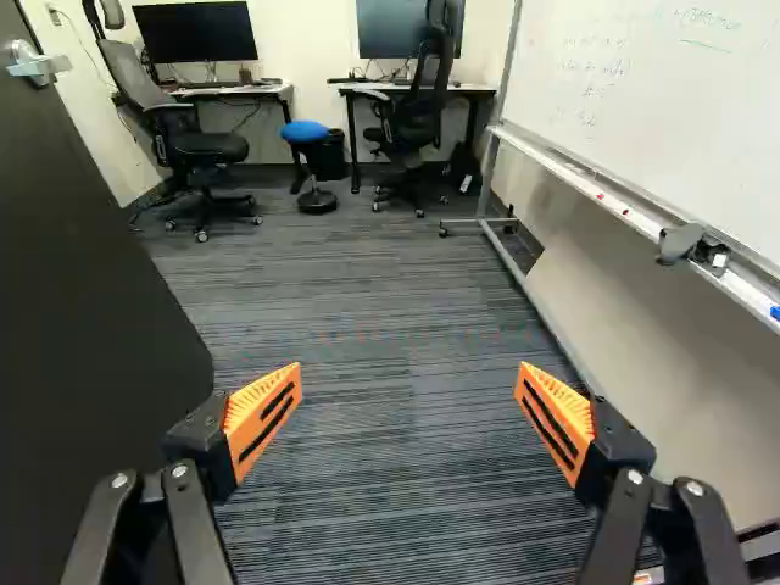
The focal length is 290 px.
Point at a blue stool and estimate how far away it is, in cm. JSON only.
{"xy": [305, 134], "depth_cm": 193.9}
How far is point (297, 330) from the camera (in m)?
1.369
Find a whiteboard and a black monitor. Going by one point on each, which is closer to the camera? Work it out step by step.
Whiteboard: pixel (659, 92), depth ~ 70.1 cm
Black monitor: pixel (199, 31), depth ~ 209.9 cm
Depths: 70.1 < 209.9
Closer to the camera: whiteboard
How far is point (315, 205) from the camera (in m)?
2.264
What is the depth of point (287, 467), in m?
0.925
